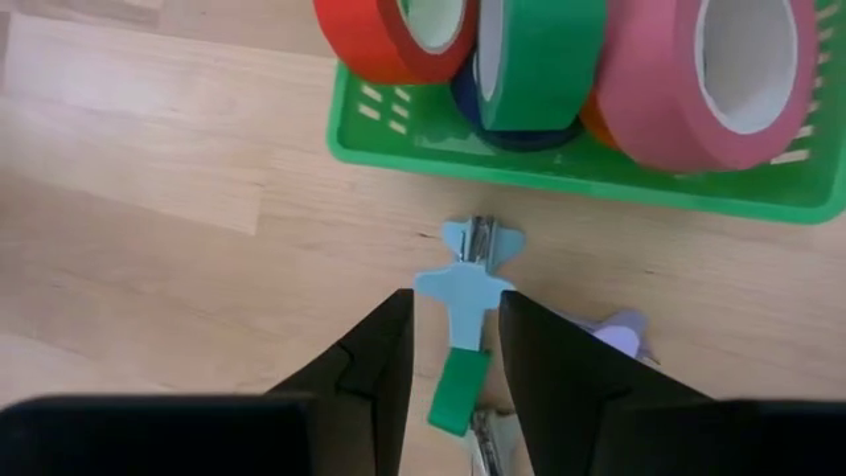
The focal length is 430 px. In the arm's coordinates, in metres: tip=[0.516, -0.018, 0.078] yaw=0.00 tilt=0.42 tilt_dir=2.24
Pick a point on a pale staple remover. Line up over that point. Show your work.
Pale staple remover: at (471, 275)
Spot straight below the gripper: (484, 288)
Error right in the image ≈ -0.004 m
Error up in the image ≈ 0.004 m
Image right, in the arm's axes = (cos(yaw), sin(yaw)) = (cos(0.00), sin(0.00)) = (1.000, 0.000)
Image up, in the arm's axes = (-sin(yaw), cos(yaw)) = (0.000, 1.000)
Move = error right · image right + error up · image up = -0.004 · (1.000, 0.000) + 0.004 · (0.000, 1.000) = (-0.004, 0.004) m
New position = tip + move = (0.516, -0.018) + (-0.004, 0.004) = (0.512, -0.014) m
Distance to move = √((-0.004)² + 0.004²) = 0.006 m
Lined up before the move (within 0.02 m)? 0.006 < 0.02, so yes
